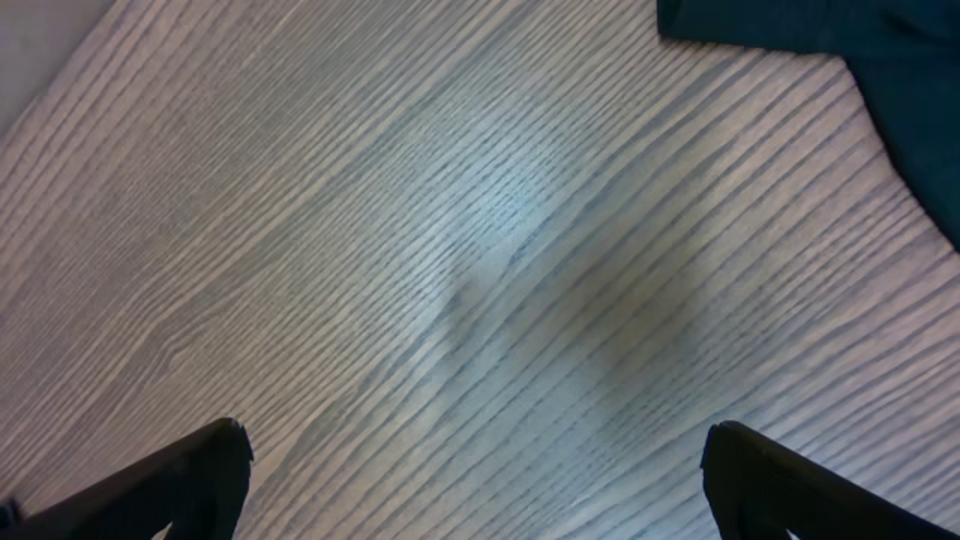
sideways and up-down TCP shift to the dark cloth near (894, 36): right by 18.0 cm; up by 7.5 cm
